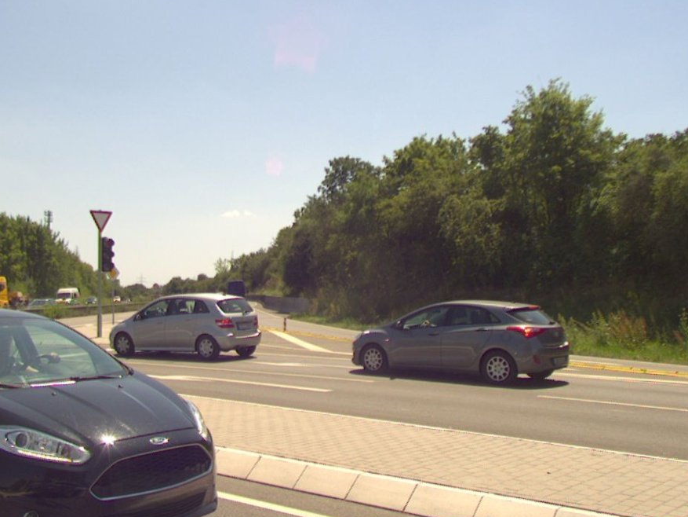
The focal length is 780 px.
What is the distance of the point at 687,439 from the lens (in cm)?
860

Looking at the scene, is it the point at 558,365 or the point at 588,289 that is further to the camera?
the point at 588,289

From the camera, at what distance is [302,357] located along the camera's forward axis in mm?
19583

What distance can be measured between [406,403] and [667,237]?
20087 millimetres

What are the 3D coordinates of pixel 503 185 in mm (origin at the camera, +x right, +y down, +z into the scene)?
(7194, -3219, 37519)

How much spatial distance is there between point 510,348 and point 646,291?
60.3ft

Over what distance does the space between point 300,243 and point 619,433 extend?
4992 cm

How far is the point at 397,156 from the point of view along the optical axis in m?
46.5

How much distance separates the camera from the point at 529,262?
35239mm

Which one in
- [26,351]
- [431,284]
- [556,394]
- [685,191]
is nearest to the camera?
[26,351]

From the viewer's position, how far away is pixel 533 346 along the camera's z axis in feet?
45.5

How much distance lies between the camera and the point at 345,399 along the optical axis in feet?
37.7

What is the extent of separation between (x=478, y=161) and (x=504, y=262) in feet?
17.2

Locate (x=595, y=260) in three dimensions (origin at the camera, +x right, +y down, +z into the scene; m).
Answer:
(10.10, 0.11, 33.55)

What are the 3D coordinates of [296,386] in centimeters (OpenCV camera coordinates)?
(-80, 209, 1302)

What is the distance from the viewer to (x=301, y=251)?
57.5 m

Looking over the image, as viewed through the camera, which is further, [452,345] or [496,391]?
[452,345]

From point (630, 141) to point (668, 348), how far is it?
1111 centimetres

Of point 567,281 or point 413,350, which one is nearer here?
point 413,350

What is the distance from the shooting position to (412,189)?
39800 mm

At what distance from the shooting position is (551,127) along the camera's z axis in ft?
117

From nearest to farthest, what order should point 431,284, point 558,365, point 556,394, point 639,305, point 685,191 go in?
point 556,394, point 558,365, point 685,191, point 639,305, point 431,284

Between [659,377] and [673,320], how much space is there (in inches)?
514
